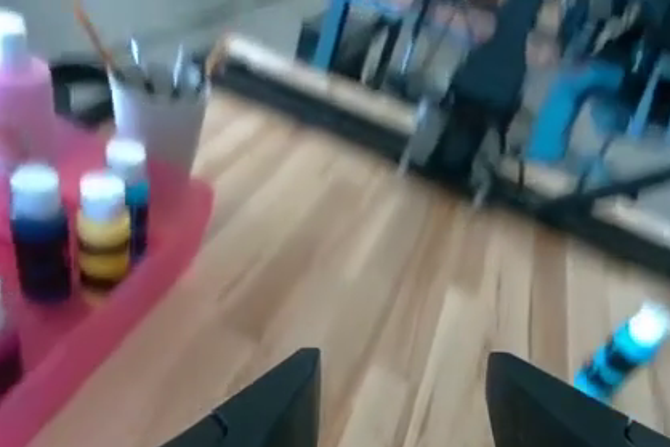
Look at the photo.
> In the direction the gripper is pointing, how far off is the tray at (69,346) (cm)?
16.8
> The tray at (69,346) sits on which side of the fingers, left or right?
left
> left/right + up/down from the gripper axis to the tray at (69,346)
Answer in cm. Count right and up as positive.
[-17.5, -7.4]
